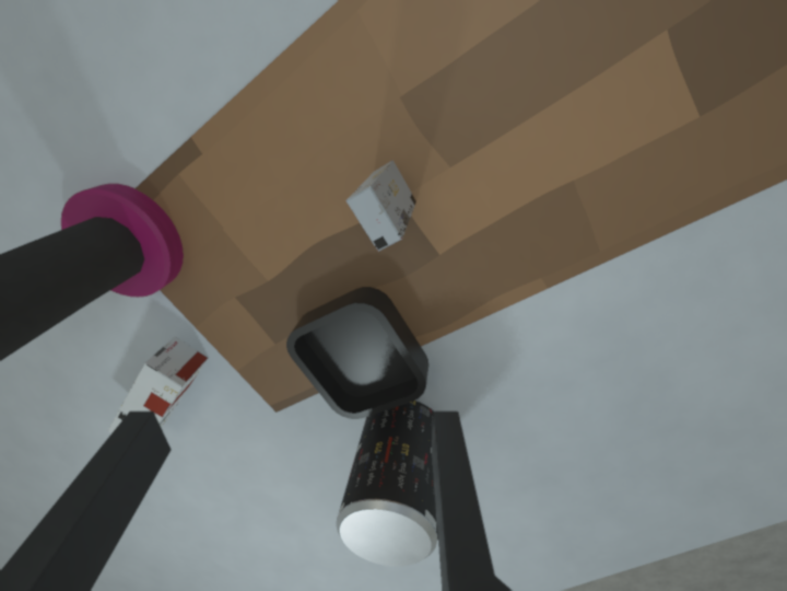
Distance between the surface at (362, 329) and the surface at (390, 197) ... 5 inches
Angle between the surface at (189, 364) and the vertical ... 0 degrees
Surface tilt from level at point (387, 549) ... 0 degrees
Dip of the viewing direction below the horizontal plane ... 60 degrees
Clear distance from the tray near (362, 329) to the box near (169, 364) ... 4 inches
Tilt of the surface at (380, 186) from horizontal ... 90 degrees
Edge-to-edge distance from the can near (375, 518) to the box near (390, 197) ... 7 inches
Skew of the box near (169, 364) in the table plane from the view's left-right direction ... 53 degrees
